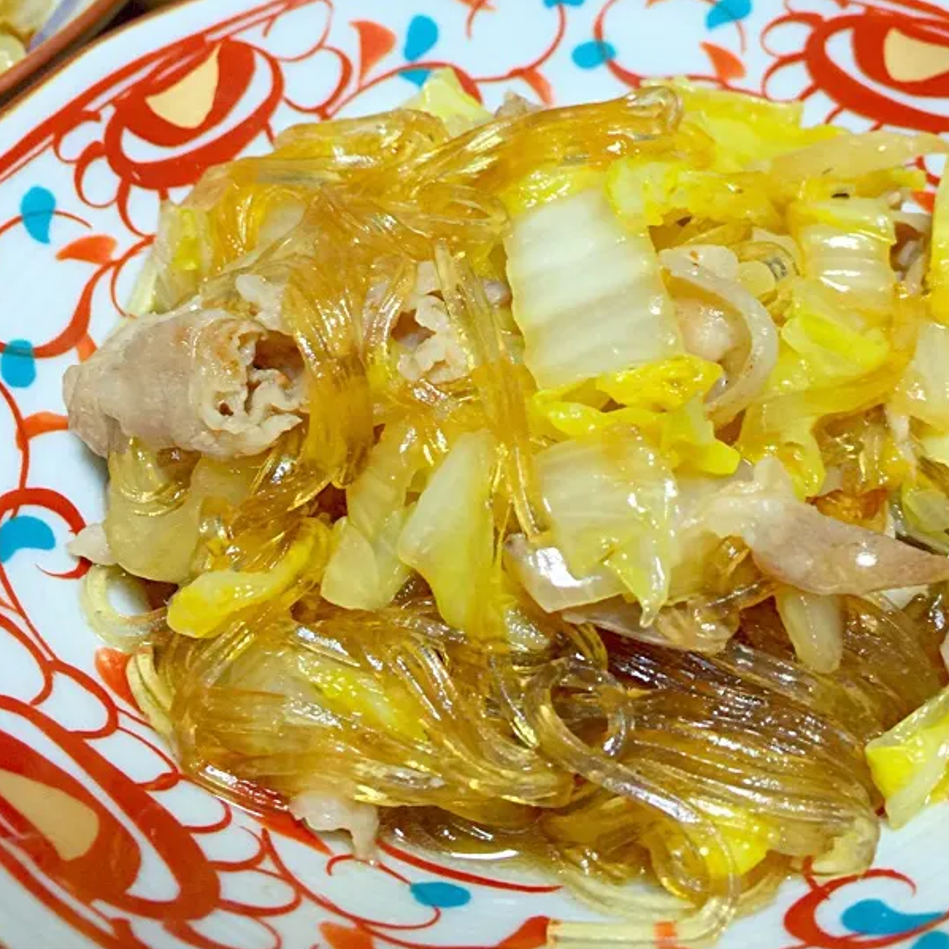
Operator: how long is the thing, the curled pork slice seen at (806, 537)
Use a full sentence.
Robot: The longest visible dimension of the curled pork slice seen at (806, 537) is 4.3cm.
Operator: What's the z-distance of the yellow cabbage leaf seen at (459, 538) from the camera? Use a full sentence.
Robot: The yellow cabbage leaf seen at (459, 538) sits 30.6cm from the camera.
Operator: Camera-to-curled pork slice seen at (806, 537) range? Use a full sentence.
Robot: The distance between the camera and the curled pork slice seen at (806, 537) comes out to 30.6cm.
